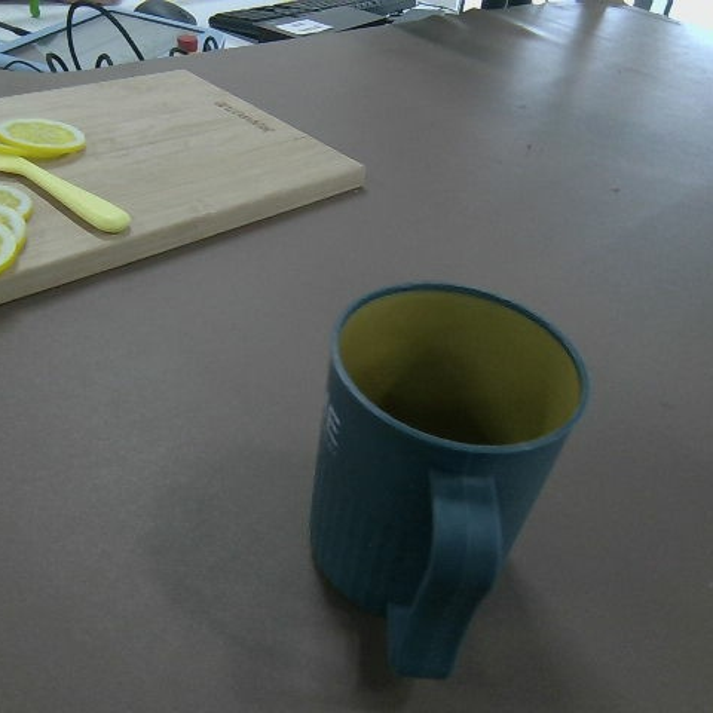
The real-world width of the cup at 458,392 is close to 2.8 inches.
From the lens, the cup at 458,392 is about 10.6 inches away.
